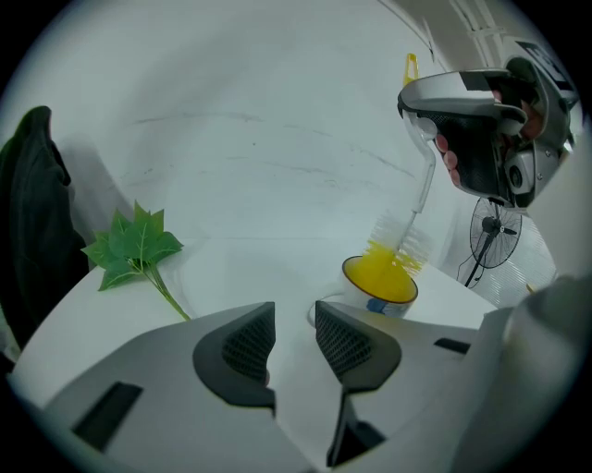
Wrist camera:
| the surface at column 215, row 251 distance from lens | 342 mm |
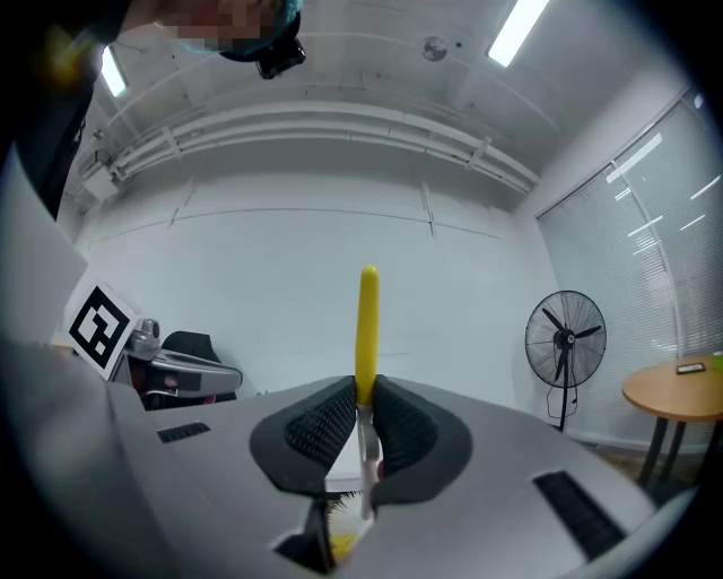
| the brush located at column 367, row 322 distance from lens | 98 mm |
